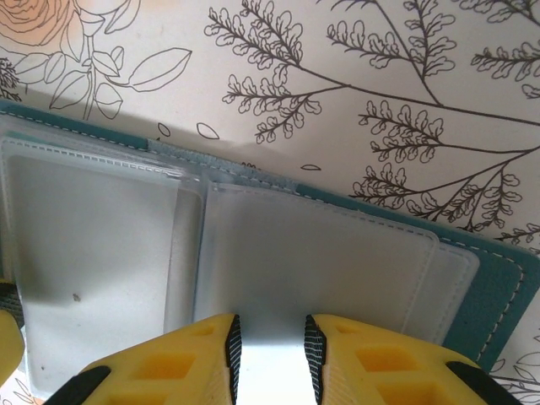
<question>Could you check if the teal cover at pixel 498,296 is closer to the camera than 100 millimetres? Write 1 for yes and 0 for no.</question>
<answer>1</answer>
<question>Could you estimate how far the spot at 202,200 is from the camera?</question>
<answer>Around 85 millimetres.</answer>
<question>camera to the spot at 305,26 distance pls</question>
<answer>Around 75 millimetres.</answer>
